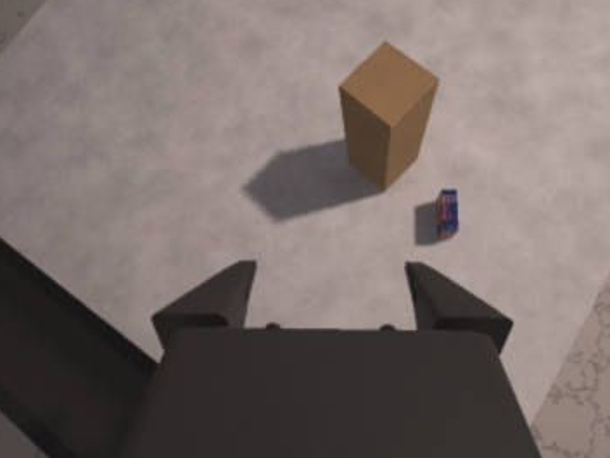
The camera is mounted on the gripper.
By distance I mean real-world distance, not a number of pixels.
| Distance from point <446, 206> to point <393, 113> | 0.182 m |
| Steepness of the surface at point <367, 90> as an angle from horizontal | 0° |
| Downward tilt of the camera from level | 72° |
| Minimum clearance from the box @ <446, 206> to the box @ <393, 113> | 0.066 m |
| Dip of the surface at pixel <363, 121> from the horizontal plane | 90° |
